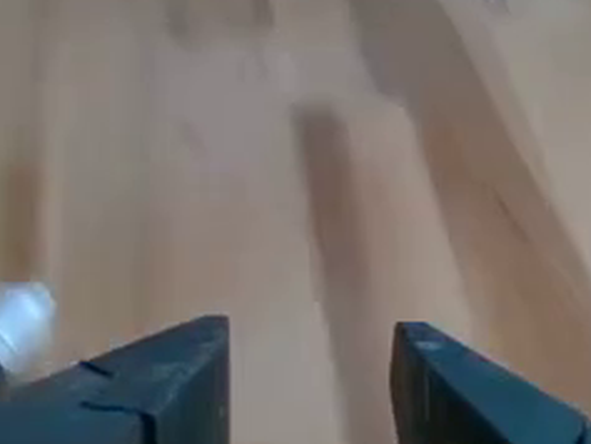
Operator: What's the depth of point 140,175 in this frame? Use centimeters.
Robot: Looks like 27.7 centimeters.
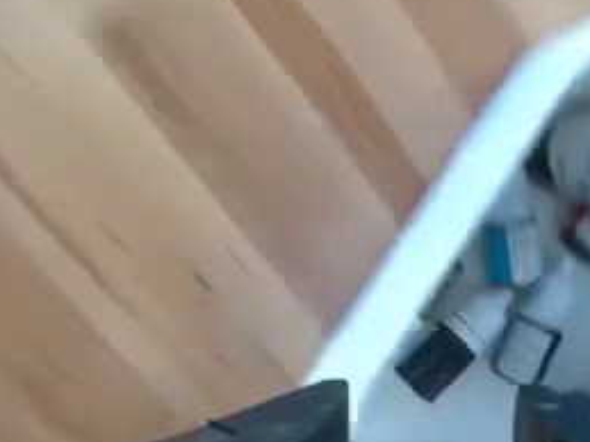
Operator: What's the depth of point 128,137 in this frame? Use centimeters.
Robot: Looks like 23.7 centimeters.
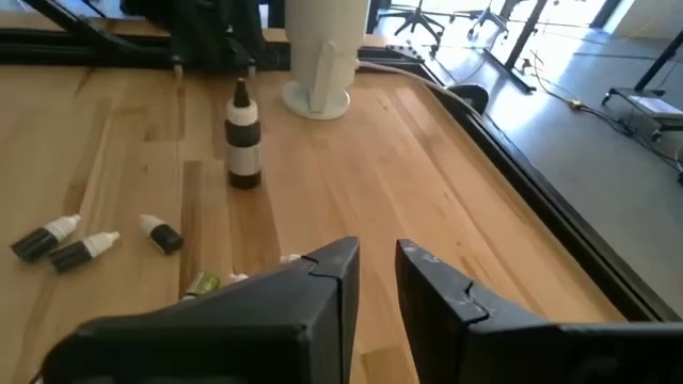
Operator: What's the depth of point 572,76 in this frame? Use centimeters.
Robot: Looks like 308.9 centimeters.
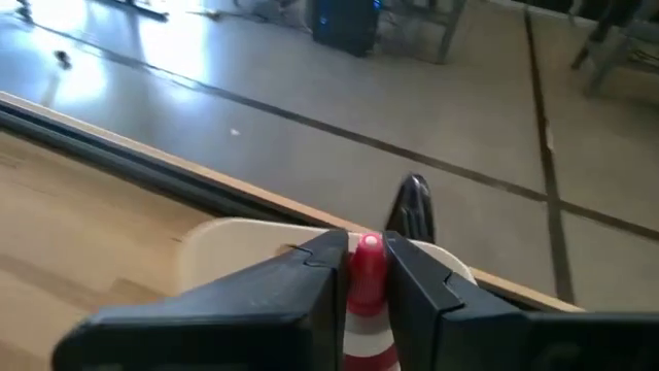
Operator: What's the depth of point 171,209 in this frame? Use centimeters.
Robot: Looks like 26.6 centimeters.
